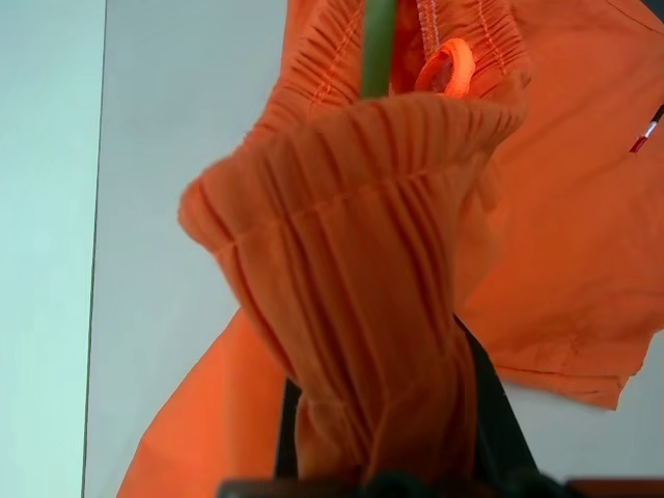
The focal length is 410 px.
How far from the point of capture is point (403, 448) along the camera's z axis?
0.231 feet

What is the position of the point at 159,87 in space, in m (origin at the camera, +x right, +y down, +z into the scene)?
(-0.133, -0.129, 0.318)

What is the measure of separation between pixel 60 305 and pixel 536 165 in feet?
0.973

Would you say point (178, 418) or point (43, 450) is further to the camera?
point (43, 450)

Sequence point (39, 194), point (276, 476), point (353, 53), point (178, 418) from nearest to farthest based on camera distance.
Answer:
point (276, 476) → point (353, 53) → point (178, 418) → point (39, 194)

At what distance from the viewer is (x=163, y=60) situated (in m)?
0.330

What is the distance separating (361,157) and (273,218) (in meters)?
0.019

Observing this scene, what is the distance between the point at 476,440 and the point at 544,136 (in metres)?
0.205

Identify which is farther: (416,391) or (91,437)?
(91,437)

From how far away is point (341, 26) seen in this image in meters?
0.106

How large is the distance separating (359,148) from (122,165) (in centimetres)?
27.4

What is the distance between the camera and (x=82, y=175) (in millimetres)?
302

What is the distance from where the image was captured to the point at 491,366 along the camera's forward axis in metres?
0.075

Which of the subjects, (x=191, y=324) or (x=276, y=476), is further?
(x=191, y=324)

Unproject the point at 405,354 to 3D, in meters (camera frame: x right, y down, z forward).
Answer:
(0.014, 0.019, 0.073)

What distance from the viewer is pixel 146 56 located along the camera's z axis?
33.8cm

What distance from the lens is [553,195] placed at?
20.8 centimetres

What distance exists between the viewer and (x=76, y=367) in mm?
237

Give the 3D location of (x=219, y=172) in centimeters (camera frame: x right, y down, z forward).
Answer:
(-2.0, -1.4, 7.5)

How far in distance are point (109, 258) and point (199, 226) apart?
0.219 metres

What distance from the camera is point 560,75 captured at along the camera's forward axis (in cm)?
23.7

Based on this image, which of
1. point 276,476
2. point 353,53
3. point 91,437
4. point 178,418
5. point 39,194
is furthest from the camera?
point 39,194

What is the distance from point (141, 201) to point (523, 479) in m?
0.276
